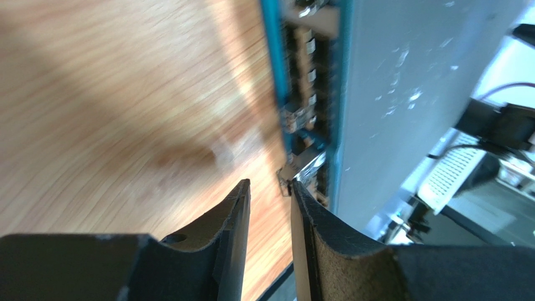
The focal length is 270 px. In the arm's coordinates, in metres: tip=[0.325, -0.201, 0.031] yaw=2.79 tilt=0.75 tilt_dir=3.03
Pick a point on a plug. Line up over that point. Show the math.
Plug: at (301, 166)
Going straight down, the gripper lands at: (243, 164)
Error right in the picture ≈ 0.018 m
Error up in the picture ≈ 0.010 m
Picture right, in the arm's axes = (cos(yaw), sin(yaw)) = (cos(2.79), sin(2.79)) = (-0.939, 0.344)
Picture up, in the arm's axes = (-sin(yaw), cos(yaw)) = (-0.344, -0.939)
Move = error right × picture right + error up × picture up = 0.018 × (-0.939, 0.344) + 0.010 × (-0.344, -0.939) = (-0.020, -0.003) m
Goal = tip + move = (0.325, -0.201) + (-0.020, -0.003) = (0.305, -0.204) m
Distance to move = √((-0.020)² + (-0.003)²) = 0.02022 m
Already lined up (within 0.02 m)? 0.02022 ≥ 0.02, so no
